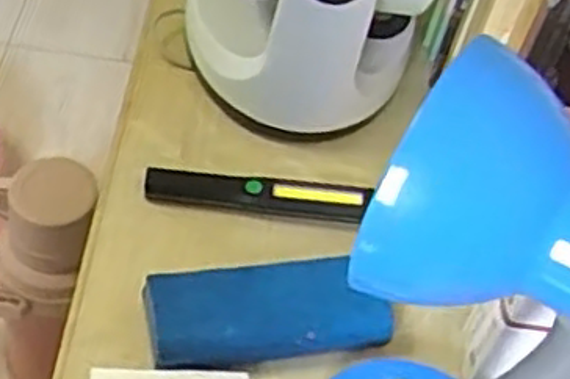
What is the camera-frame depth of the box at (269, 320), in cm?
61.8
